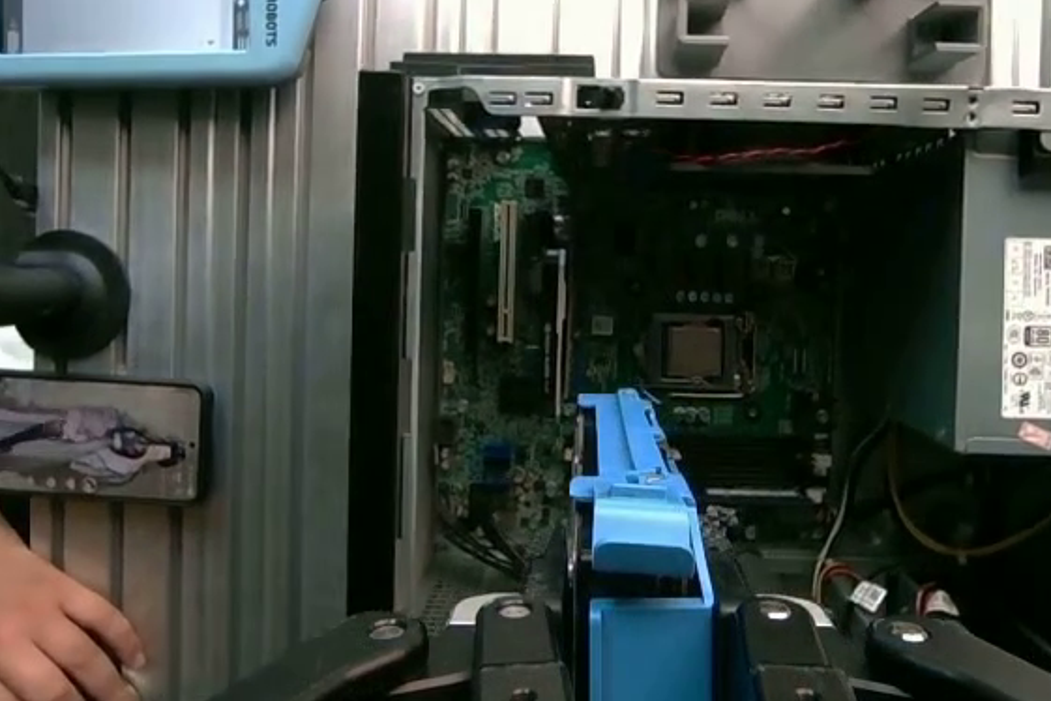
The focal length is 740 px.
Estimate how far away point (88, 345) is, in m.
0.474
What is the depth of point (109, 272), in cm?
47.4
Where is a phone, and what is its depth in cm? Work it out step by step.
Location: (66, 435)
Endpoints: (91, 496), (99, 378)
Size in the image = √((99 - 91)² + (496 - 378)²) = 118 px
Physical size ≈ 7.6 cm
Distance = focal length × physical size / size in the image = 740 × 7.6 / 118 = 47.7 cm
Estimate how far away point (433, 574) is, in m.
0.445
